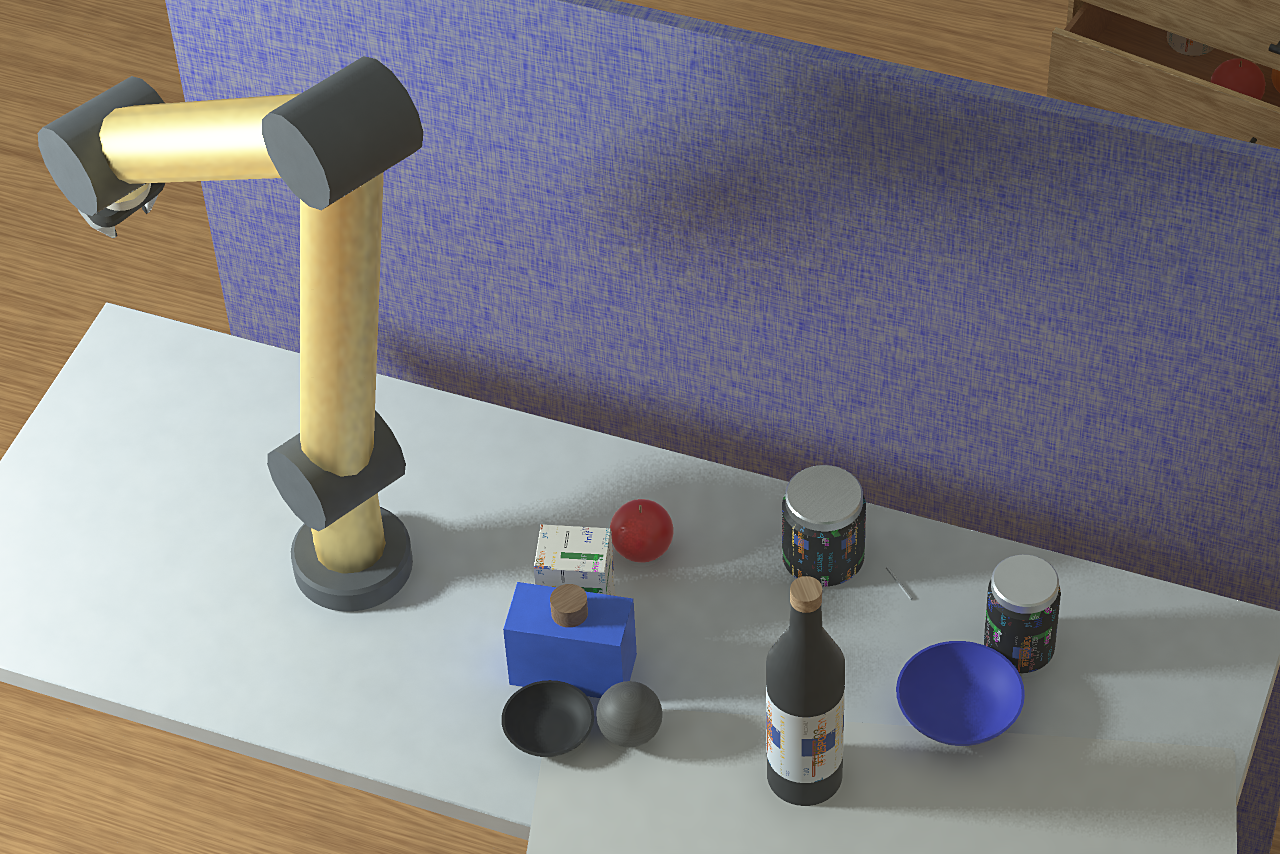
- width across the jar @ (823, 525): 0.3 feet
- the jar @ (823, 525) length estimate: 0.4 feet
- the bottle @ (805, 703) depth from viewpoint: 9.7 feet
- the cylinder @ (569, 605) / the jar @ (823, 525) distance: 0.9 feet
